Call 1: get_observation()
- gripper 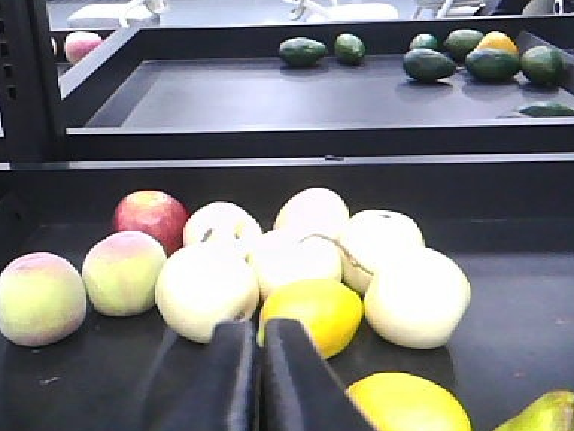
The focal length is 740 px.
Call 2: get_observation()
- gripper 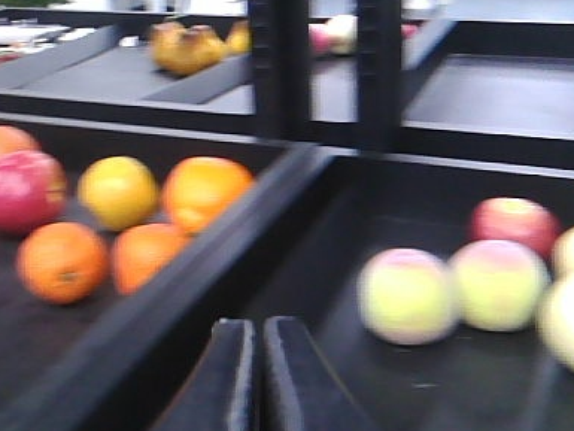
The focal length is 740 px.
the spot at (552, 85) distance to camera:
1298 mm
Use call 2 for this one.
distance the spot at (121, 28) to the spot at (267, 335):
1817 mm
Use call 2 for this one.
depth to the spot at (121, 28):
1818 mm
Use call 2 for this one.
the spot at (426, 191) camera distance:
822 mm
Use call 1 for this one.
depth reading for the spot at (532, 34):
1466 mm
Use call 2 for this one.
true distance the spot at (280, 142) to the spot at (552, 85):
628 mm
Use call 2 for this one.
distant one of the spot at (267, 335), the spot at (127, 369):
The spot at (127, 369)
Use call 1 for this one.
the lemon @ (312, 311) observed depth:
569 mm
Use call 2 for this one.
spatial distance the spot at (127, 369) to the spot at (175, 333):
58 mm
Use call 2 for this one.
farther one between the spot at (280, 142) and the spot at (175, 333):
The spot at (280, 142)
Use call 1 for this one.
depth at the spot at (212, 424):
84 mm
